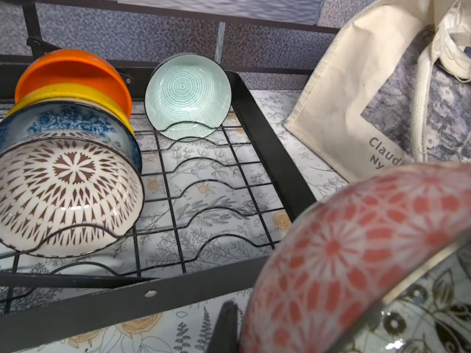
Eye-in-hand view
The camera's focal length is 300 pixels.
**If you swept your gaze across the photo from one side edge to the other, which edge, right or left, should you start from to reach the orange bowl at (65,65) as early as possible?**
left

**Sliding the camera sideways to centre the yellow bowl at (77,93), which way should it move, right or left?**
left

